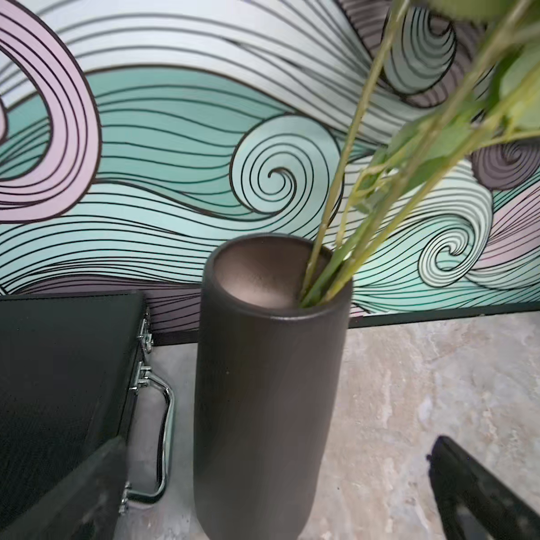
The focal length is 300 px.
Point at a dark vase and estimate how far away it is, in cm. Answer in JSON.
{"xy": [270, 351], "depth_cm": 13.3}
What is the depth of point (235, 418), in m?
0.160
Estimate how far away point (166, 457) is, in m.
0.279
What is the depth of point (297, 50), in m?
0.285
